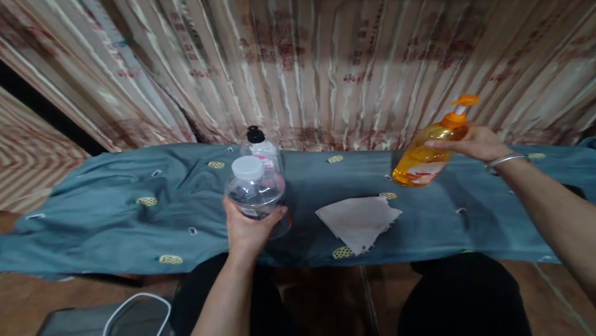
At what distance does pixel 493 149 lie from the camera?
1.100ft

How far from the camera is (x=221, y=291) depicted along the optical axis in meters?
0.298

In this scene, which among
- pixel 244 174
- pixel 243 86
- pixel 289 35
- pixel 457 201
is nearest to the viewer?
pixel 244 174

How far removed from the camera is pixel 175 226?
474 millimetres

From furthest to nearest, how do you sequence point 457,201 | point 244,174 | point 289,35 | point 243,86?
point 243,86
point 289,35
point 457,201
point 244,174

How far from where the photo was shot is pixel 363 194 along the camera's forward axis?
527mm

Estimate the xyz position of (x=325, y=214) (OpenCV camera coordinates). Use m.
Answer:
(0.059, 0.129, 0.483)

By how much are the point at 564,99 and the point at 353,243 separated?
1.234 m

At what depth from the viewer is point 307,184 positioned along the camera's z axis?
1.843 feet

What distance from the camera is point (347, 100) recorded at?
954 mm

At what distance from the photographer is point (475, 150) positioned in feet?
1.141

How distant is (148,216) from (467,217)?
65.9 centimetres

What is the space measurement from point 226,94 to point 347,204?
2.623ft

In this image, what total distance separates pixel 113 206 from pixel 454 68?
1.141m

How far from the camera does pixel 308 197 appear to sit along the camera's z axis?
20.78 inches

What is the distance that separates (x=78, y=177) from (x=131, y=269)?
30.8 centimetres

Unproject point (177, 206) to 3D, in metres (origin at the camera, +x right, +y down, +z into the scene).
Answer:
(-0.257, 0.109, 0.523)

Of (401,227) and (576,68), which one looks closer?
(401,227)

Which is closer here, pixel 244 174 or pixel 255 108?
pixel 244 174

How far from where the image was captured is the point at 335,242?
435mm

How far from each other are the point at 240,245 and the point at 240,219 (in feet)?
0.151

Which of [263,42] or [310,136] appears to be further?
[310,136]

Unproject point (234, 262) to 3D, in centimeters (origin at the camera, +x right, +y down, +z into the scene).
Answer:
(-8.2, 16.6, 31.8)
